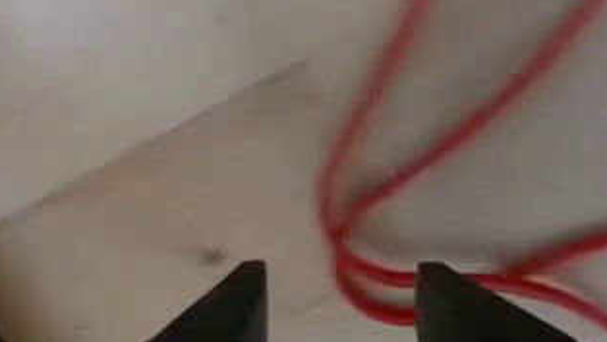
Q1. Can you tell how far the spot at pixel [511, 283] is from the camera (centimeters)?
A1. around 12 centimetres

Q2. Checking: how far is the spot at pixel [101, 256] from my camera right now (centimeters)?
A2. around 14 centimetres

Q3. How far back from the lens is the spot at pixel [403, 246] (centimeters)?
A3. around 12 centimetres

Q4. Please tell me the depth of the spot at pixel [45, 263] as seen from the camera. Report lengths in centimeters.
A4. around 14 centimetres

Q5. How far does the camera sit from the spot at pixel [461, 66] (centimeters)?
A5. around 10 centimetres

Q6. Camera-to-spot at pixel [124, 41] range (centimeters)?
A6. around 11 centimetres

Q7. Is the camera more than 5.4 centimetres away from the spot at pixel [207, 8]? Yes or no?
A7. yes

